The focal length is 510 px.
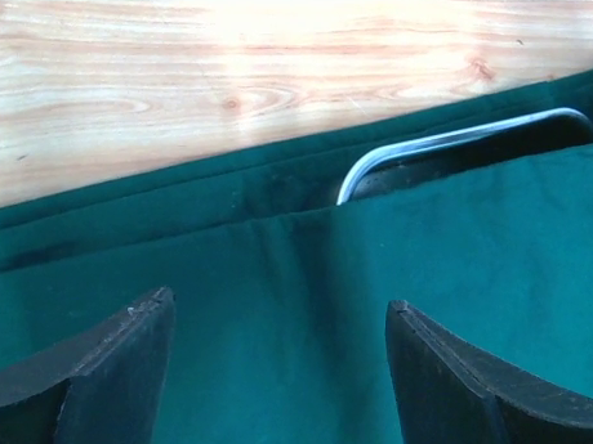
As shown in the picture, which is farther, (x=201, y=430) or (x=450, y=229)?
(x=450, y=229)

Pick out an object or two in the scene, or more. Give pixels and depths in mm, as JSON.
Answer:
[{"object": "shiny steel tray", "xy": [466, 142], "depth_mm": 256}]

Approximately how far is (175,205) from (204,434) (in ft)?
0.297

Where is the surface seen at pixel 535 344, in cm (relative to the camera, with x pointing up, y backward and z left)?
(-6.4, -26.1, -12.4)

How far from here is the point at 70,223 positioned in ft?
0.578

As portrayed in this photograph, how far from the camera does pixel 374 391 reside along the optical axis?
22.0 cm

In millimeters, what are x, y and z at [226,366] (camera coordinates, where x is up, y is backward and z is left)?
(-58, -199, 28)

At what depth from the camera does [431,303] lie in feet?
0.772

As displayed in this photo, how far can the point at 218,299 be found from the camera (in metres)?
0.200

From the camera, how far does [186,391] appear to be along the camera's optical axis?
191mm

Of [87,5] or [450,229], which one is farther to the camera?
[450,229]

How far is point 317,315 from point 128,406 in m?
0.121

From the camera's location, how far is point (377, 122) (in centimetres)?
24.3

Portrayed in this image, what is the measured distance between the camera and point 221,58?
21.0 cm

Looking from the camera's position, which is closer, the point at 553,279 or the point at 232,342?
the point at 232,342

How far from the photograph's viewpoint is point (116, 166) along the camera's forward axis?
187 mm

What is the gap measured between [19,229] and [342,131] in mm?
140
